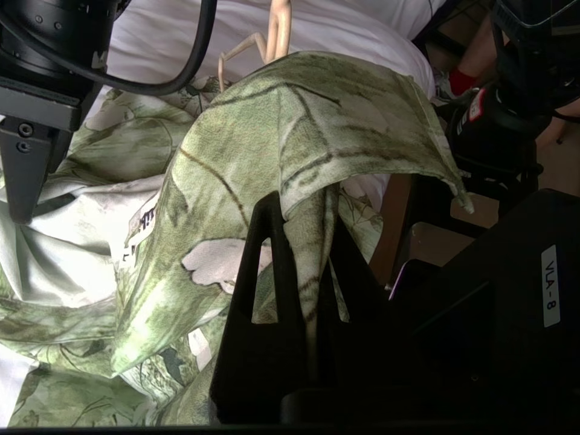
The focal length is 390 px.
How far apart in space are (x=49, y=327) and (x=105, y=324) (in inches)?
1.56

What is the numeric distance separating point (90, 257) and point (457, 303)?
25.4 centimetres

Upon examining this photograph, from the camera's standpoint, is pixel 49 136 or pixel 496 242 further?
pixel 496 242

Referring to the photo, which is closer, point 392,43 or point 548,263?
point 548,263

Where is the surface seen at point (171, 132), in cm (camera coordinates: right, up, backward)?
(-10.1, 7.2, -32.4)

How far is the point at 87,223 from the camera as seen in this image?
0.789ft

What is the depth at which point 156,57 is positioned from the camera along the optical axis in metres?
0.439

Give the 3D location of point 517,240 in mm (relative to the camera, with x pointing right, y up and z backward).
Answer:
(130, -13, -235)

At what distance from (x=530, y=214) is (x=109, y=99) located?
1.133 feet

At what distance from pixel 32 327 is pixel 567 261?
32.2cm

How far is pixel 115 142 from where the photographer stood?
31.2 centimetres

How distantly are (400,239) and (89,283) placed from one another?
36.5 centimetres

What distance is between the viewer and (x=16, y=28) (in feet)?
0.538

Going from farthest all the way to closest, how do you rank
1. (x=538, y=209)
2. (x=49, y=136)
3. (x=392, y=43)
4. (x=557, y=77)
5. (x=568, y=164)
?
(x=568, y=164), (x=392, y=43), (x=557, y=77), (x=538, y=209), (x=49, y=136)

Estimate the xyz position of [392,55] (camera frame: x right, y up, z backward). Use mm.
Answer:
(148, 237, -588)

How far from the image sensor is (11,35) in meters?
0.169

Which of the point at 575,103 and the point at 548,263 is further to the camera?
the point at 575,103

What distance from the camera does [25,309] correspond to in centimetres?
26.1

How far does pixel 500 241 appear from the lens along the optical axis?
25.3cm

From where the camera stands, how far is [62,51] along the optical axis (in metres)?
0.179

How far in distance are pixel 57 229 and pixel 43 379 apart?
11.1cm

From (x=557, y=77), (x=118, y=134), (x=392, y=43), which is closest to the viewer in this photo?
(x=118, y=134)

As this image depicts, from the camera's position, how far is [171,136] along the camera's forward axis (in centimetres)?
32.3
